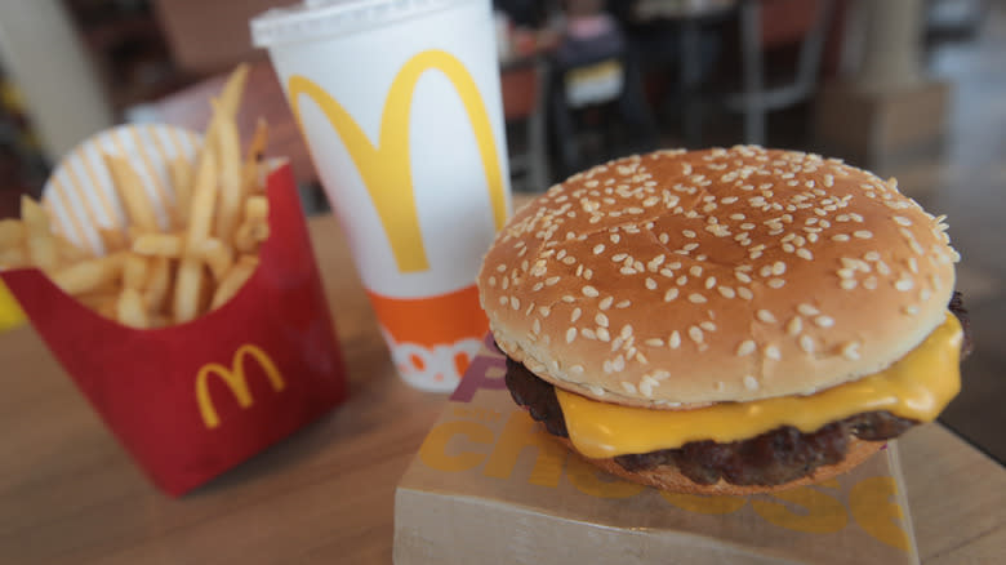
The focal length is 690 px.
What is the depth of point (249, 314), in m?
0.203
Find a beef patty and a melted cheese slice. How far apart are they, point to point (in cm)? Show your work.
Beef patty: at (738, 455), depth ≈ 14.5 cm
Melted cheese slice: at (757, 417), depth ≈ 14.3 cm
Difference in the image plane ≈ 0.9 cm
Depth difference = 14.5 - 14.3 = 0.2 cm
Total distance = √(difference in the image plane² + depth difference²) = √(0.9² + 0.2²) = 0.9 cm
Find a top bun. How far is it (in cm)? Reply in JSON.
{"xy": [717, 277], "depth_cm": 14.7}
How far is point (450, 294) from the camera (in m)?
0.221
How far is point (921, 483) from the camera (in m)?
0.175
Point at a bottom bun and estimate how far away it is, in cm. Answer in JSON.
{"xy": [722, 486], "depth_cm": 15.7}
